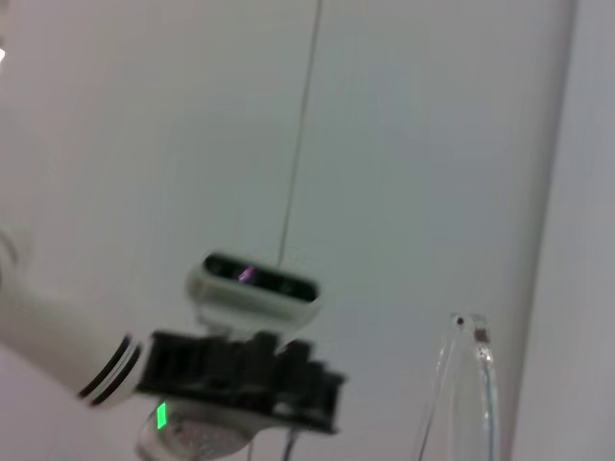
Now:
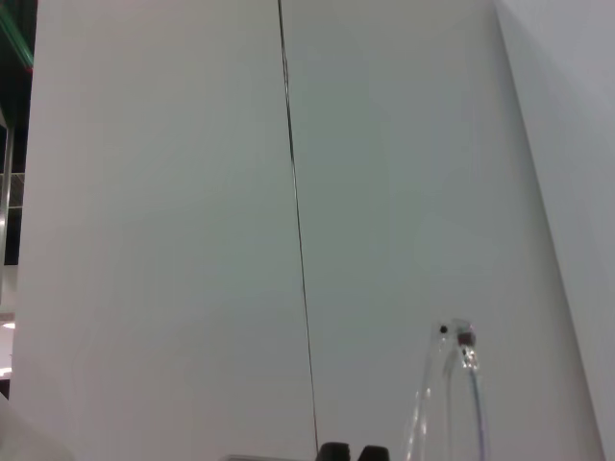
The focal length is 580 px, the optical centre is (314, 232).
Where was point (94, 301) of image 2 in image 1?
[78, 66]
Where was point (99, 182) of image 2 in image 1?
out of view
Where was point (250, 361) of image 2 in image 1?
[227, 167]
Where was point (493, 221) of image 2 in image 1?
[498, 86]
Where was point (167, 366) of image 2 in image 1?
[145, 152]
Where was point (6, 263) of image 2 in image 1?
out of view
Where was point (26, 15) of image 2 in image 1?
out of view
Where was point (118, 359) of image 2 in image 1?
[97, 133]
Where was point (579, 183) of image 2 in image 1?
[596, 72]
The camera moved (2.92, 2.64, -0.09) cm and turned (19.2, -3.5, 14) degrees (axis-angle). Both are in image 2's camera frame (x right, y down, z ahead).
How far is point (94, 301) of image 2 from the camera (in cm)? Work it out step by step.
In image 1: (78, 66)
Lens distortion: small
Corrected for the turn = (78, 66) rotated by (-19.2, 3.5, -14) degrees = (115, 319)
Parallax in x = 115 − 94 = 21 px
Pixels from centre = 115 − 314 = -199 px
Depth = (focal length × move right − pixels from centre × move ahead) ÷ parallax = (580 × 2.92 − (-199) × (-0.09)) ÷ 21 = (1693.6 − 17.91) ÷ 21 = 1675.69 ÷ 21 = 79.8 cm
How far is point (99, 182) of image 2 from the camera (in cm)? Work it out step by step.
In image 1: out of view, so can't triangulate
Depth ≈ 83.7 cm
